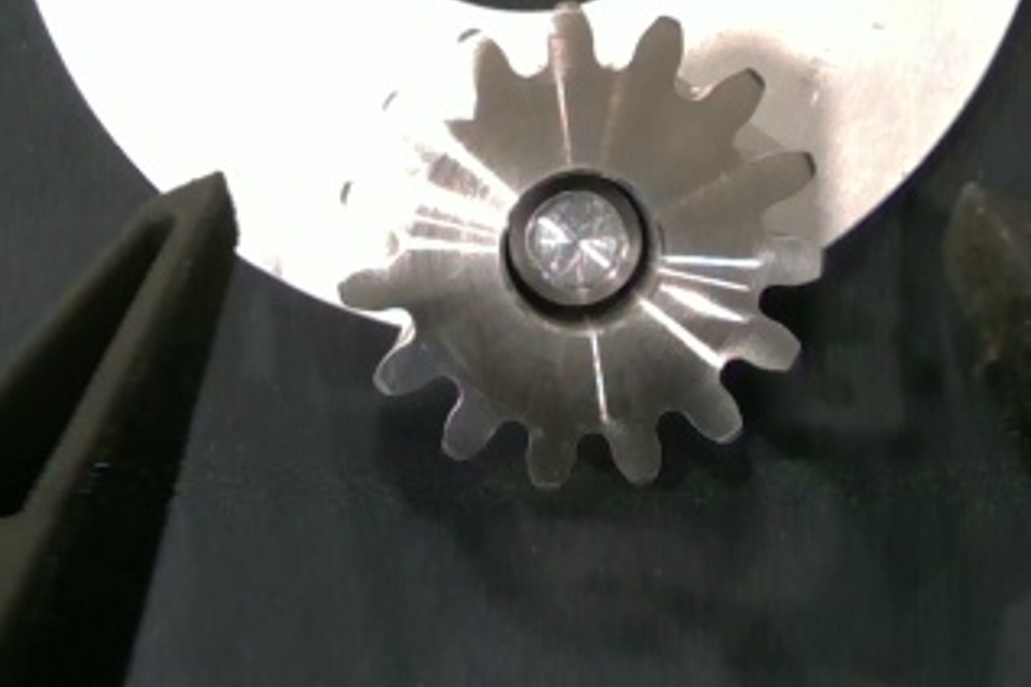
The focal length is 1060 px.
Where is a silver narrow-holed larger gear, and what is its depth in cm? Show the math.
Position in the image: (581, 270)
Edges: (422, 161), (788, 363)
Span in the image = √((788 − 422)² + (363 − 161)²) = 418 px
True span ≈ 4.3 cm
Depth = focal length × true span / span in the image = 1060 × 4.3 / 418 = 10.9 cm
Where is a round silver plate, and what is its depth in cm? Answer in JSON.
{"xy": [241, 27], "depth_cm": 13.7}
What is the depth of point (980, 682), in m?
0.15
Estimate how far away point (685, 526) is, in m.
0.15
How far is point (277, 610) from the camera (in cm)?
14.7
